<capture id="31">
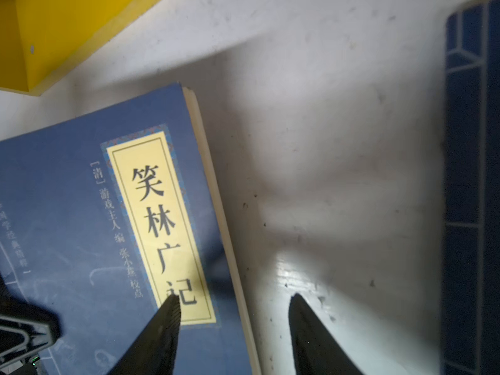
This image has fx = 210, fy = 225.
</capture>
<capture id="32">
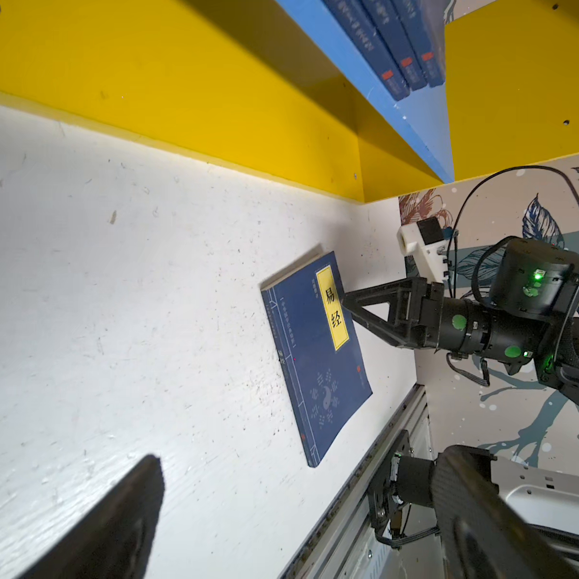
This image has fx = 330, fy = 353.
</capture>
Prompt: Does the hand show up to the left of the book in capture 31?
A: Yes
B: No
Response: B: No

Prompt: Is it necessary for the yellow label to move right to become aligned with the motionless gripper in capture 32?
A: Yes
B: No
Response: B: No

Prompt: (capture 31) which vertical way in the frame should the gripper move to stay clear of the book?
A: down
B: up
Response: A: down

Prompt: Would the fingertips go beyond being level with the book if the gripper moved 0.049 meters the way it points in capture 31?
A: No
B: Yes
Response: B: Yes

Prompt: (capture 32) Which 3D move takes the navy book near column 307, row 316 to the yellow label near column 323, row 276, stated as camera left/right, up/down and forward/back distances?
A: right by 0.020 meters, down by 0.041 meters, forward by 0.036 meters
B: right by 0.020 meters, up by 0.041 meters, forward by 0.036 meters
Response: B: right by 0.020 meters, up by 0.041 meters, forward by 0.036 meters

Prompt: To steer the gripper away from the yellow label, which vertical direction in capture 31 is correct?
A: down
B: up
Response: A: down

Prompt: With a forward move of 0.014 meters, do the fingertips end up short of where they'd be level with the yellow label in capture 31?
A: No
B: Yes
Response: B: Yes

